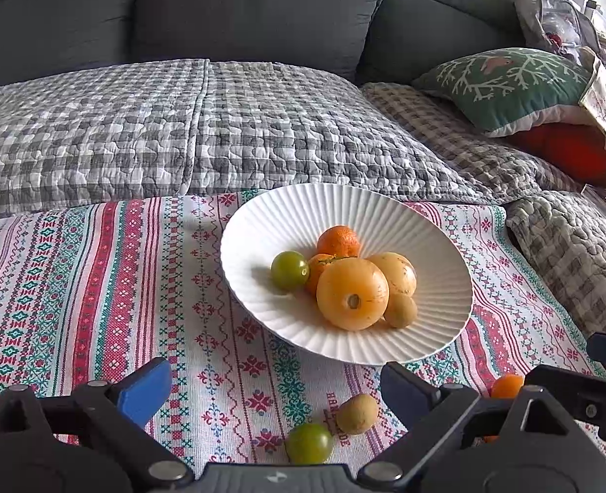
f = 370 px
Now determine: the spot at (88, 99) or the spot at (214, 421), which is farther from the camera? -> The spot at (88, 99)
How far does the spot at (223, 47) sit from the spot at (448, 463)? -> 33.9 in
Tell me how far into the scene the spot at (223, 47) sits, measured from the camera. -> 28.8 in
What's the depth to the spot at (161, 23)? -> 27.1 in
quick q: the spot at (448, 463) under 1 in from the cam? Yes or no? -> No
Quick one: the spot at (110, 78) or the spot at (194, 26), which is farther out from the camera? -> The spot at (194, 26)
